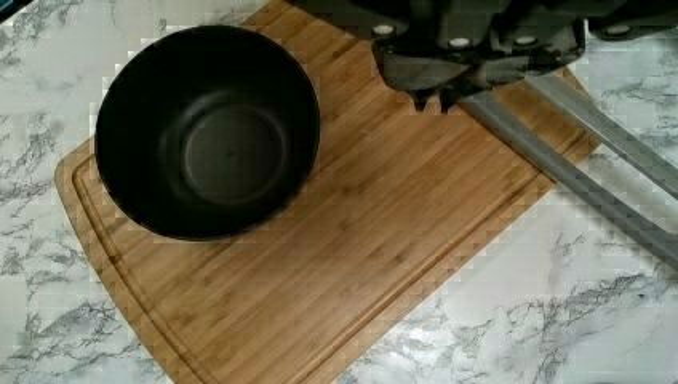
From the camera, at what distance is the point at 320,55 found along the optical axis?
449 millimetres

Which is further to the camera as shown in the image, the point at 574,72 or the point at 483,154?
the point at 574,72

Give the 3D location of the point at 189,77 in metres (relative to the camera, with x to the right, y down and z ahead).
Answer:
(-0.133, -0.093, 0.419)

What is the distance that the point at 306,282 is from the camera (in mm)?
403

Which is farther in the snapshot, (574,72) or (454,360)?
(574,72)

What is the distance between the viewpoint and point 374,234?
41.0cm

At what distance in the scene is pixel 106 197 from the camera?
0.428 metres

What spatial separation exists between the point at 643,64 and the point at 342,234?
31.4 centimetres

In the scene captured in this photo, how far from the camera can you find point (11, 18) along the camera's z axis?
1.655ft

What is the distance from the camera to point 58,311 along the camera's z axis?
42.8 cm

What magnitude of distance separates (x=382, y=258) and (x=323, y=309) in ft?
0.207

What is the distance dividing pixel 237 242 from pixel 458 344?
0.654ft

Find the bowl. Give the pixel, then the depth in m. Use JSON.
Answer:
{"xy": [208, 133], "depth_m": 0.434}

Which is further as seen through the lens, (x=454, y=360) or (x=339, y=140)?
(x=339, y=140)

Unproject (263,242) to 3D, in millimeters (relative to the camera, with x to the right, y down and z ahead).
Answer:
(-70, 46, 413)

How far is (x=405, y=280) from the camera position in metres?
0.400

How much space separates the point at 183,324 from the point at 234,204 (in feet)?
0.344

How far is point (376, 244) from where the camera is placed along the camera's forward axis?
0.408m
